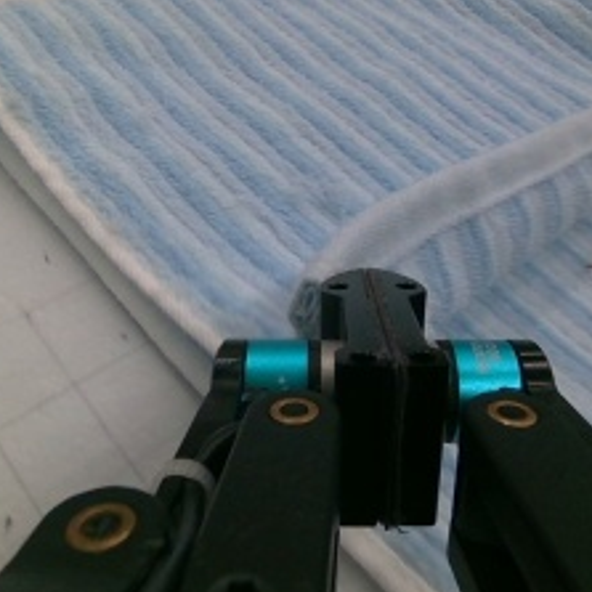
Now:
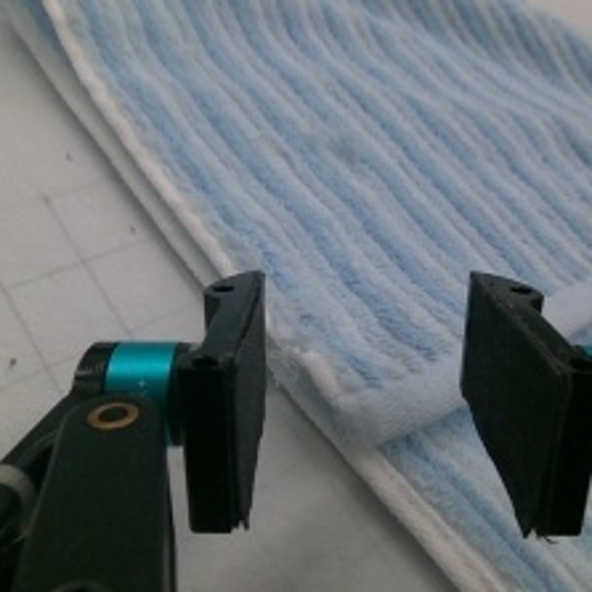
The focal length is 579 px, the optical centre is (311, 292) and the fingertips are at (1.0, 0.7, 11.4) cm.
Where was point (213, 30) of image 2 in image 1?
[166, 87]
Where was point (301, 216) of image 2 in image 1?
[292, 288]
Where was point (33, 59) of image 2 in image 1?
out of view
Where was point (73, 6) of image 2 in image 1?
[11, 92]
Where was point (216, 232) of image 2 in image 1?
[206, 317]
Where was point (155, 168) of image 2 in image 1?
[127, 257]
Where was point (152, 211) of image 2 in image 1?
[135, 310]
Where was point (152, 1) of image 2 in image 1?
[94, 72]
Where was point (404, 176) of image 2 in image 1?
[393, 219]
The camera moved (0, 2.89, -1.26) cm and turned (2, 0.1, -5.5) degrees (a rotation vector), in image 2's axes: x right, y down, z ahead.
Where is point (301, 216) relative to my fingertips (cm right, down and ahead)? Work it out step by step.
Match in image 1: (292, 288)
Lens distortion: small
Corrected for the turn = (292, 288) rotated by (-2, -0.1, 5.5) degrees = (290, 306)
Disparity in y = 306 - 216 = 90 px
Pixels from centre = 306 - 292 = 14 px
Depth = (focal length * move down - pixels from centre * move ahead) / disparity = (579 * 2.89 - 14 * (-1.26)) / 90 = (1673.31 - (-17.64)) / 90 = 1690.95 / 90 = 18.8 cm
Right of the camera = (x - centre x) * depth / focal length = (301 - 311) * 18.8 / 579 = -0.3 cm
Down from the camera = (y - centre y) * depth / focal length = (216 - 292) * 18.8 / 579 = -2.5 cm
Offset = (right, down, depth) - fingertips = (-0.3, -2.5, 18.8) - (1.0, 0.7, 11.4) = (-1.3, -3.2, 7.4) cm
Between the fingers? no
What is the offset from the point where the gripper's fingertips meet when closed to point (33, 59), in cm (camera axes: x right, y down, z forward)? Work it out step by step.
Match in image 1: out of view, so can't triangulate
Depth by eye ≈ 18.6 cm
Right of the camera = (x - centre x) * depth / focal length = (33 - 311) * 18.6 / 579 = -8.9 cm
Down from the camera = (y - centre y) * depth / focal length = (59 - 292) * 18.6 / 579 = -7.5 cm
Offset = (right, down, depth) - fingertips = (-8.9, -7.5, 18.6) - (1.0, 0.7, 11.4) = (-9.9, -8.2, 7.2) cm
Between the fingers? no
